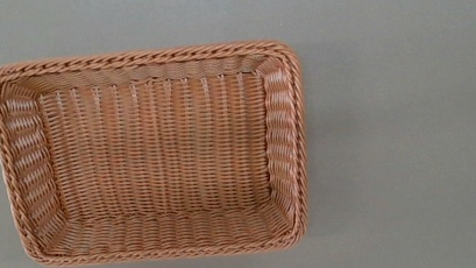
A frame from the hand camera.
Question: Let's figure out how wide the brown basket is. (in millimetres)
Answer: 235 millimeters

Question: What's the span of the brown basket along its longest direction? (in millimetres)
Answer: 337 millimeters

